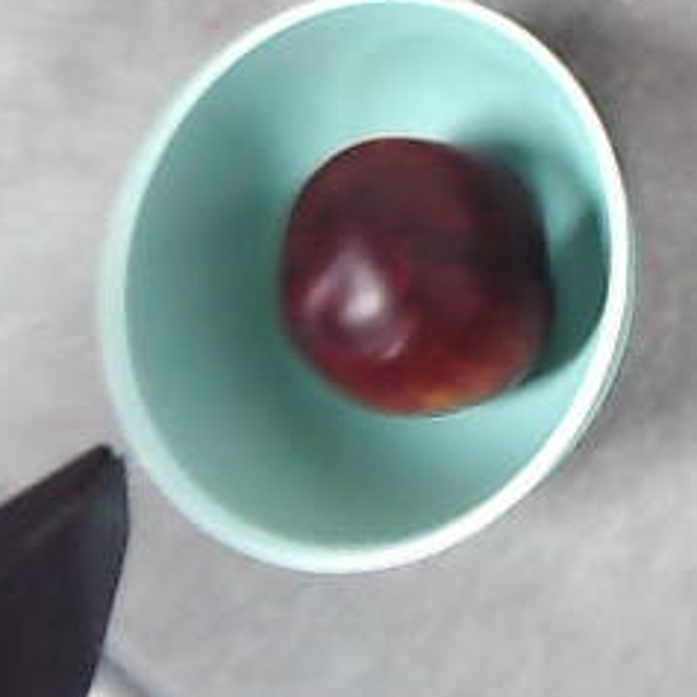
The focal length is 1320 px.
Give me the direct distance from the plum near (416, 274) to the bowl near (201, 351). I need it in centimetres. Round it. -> That's roughly 6 centimeters.
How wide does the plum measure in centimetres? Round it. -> Around 6 centimeters, I'd say.
